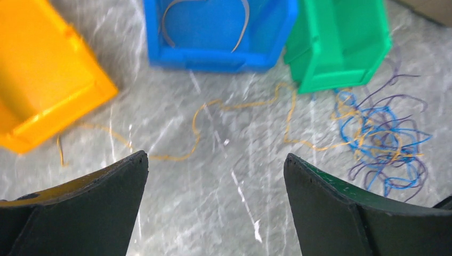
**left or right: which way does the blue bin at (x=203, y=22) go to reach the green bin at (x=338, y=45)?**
right

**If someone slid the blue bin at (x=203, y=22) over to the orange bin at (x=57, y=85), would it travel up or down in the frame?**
down

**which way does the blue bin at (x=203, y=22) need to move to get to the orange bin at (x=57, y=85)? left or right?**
left

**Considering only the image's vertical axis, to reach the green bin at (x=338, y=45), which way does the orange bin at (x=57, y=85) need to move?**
up

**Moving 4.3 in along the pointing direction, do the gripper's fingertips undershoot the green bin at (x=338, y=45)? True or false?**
true

